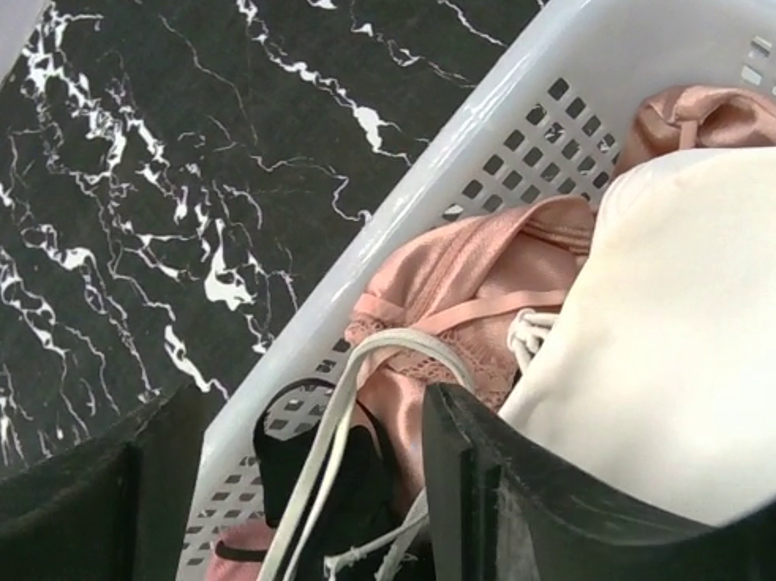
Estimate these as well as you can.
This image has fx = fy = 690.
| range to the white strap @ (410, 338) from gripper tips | 78 mm |
